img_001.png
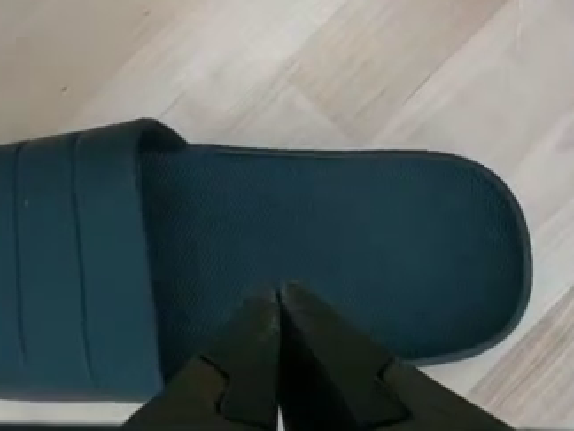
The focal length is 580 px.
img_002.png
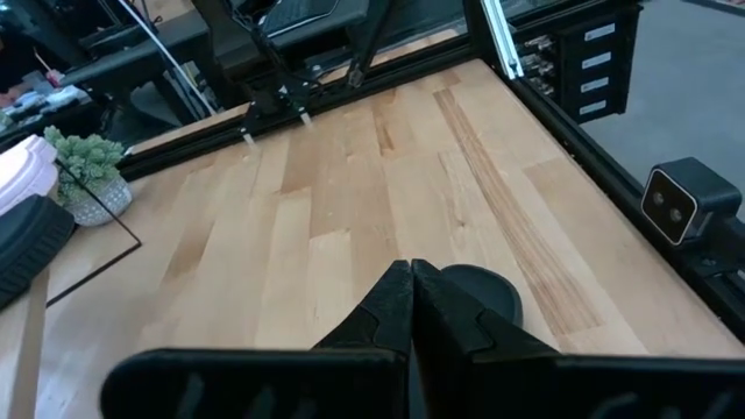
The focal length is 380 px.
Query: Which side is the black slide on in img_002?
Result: left
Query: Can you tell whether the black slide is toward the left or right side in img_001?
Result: left
